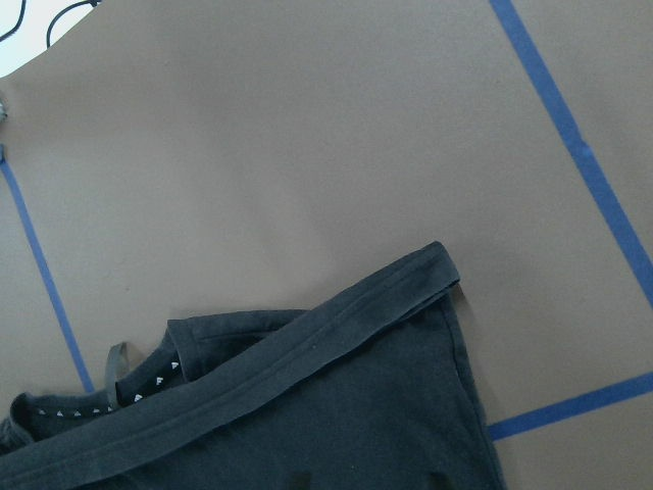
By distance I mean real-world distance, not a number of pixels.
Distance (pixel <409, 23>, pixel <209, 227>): 0.191 metres
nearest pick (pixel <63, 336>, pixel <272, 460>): pixel <272, 460>
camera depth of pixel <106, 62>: 0.372 metres
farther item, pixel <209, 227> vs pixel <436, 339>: pixel <209, 227>
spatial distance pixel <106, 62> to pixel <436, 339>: 0.325 metres
